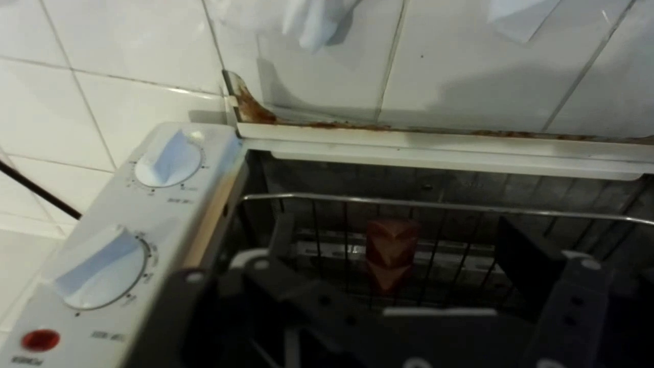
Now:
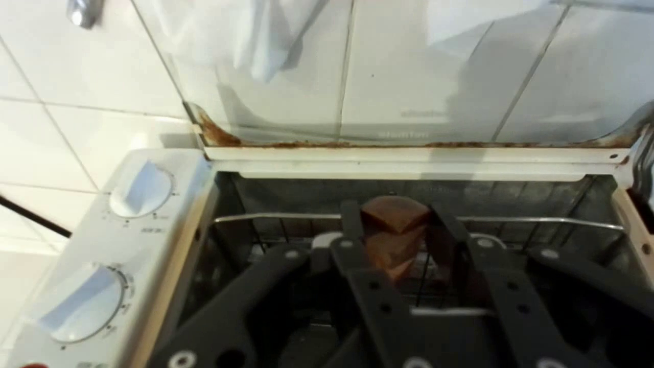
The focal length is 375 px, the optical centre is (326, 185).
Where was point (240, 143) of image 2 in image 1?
[275, 120]
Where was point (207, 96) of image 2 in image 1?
[246, 68]
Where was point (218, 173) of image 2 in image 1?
[249, 151]
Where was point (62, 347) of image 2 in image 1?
[76, 314]
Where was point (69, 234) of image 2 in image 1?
[79, 215]
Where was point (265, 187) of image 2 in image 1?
[293, 173]
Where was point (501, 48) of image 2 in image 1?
[564, 31]
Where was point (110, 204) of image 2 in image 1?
[135, 172]
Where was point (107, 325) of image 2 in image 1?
[127, 293]
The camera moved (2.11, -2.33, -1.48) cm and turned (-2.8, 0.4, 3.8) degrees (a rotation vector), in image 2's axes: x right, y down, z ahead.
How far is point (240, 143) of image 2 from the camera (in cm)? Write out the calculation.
Match in image 1: (275, 120)
Lens distortion: small
With the camera's turn undone = (275, 120) rotated by (2.8, -0.4, -3.8) degrees = (267, 105)
Disparity in y = 105 - 143 = -38 px
Pixels from centre = 105 - 185 = -80 px
Depth = (focal length × move down - pixels from centre × move ahead) / disparity = (375 × (-2.33) - (-80) × (-1.48)) / (-38) = (-873.75 - 118.4) / (-38) = -992.15 / (-38) = 26.1 cm
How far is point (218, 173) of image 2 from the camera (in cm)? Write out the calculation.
Match in image 1: (249, 151)
Lens distortion: small
With the camera's turn undone = (249, 151) rotated by (2.8, -0.4, -3.8) degrees = (243, 138)
Disparity in y = 138 - 173 = -35 px
Pixels from centre = 138 - 185 = -47 px
Depth = (focal length × move down - pixels from centre × move ahead) / disparity = (375 × (-2.33) - (-47) × (-1.48)) / (-35) = (-873.75 - 69.56) / (-35) = -943.31 / (-35) = 27.0 cm
